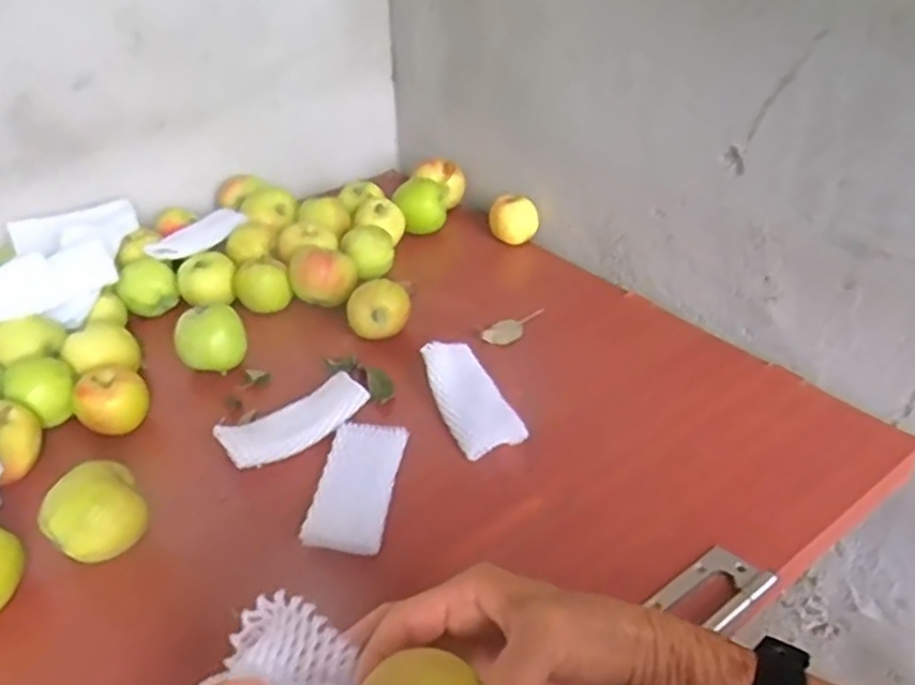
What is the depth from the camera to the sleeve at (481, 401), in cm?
62.9
